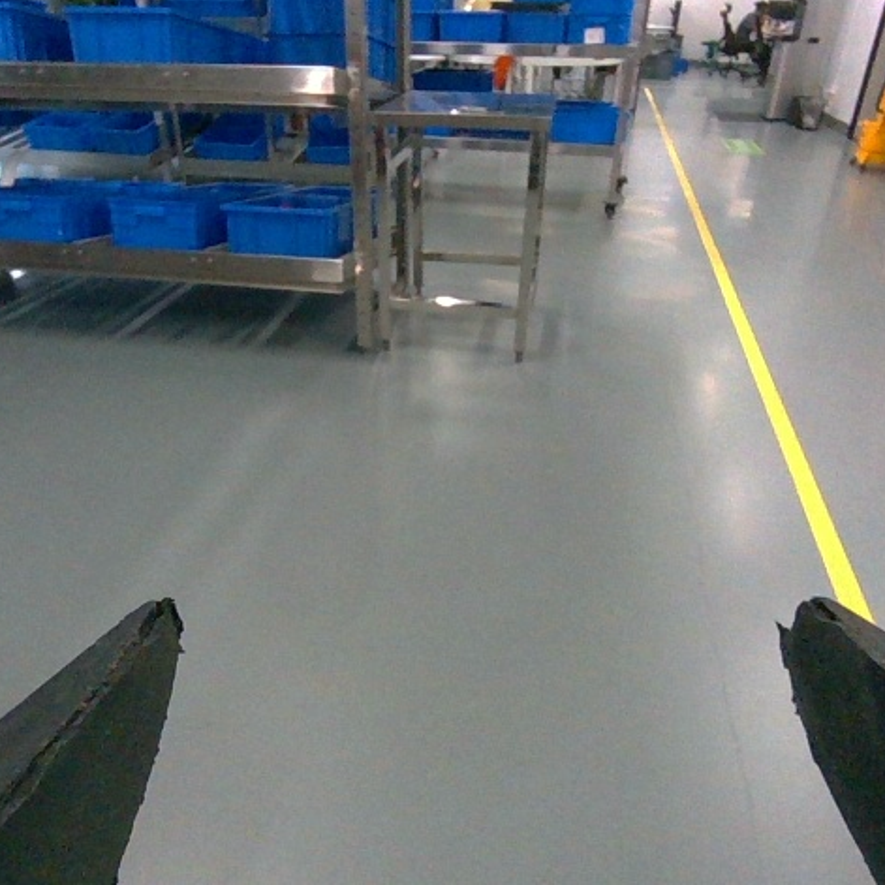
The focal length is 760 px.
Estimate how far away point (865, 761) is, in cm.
8.4
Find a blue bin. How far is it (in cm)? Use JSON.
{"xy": [290, 222], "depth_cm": 231.8}
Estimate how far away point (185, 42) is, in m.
2.234
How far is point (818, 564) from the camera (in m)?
1.634
